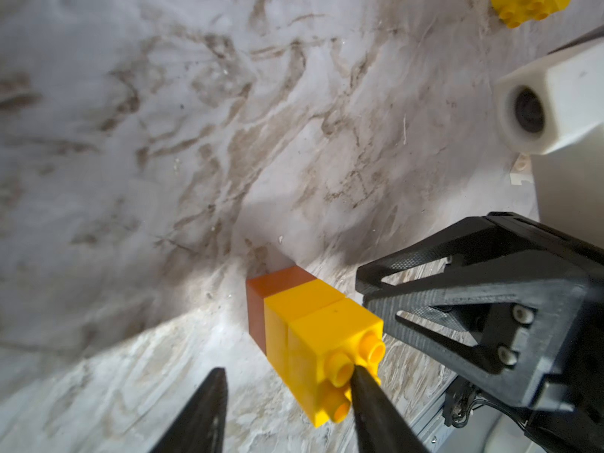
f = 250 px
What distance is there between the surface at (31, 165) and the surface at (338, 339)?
Approximately 11.0 centimetres.
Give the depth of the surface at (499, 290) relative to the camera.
The surface at (499, 290) sits about 10.9 centimetres away.
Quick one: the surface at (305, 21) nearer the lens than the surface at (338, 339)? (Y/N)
N
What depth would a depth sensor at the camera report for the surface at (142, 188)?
The depth is 9.2 centimetres.
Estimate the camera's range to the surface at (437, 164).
20.9 centimetres.
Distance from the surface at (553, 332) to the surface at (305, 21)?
Looks like 16.0 centimetres.
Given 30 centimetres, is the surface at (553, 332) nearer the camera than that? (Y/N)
Y
